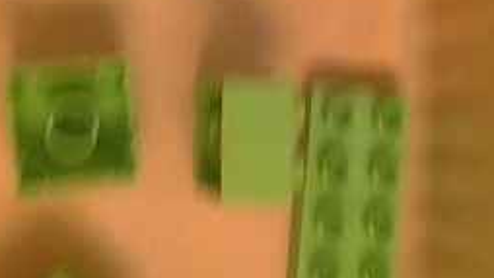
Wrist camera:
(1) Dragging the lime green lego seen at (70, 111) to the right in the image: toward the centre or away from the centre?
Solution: Toward the centre.
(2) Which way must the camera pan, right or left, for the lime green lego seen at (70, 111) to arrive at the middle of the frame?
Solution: Left.
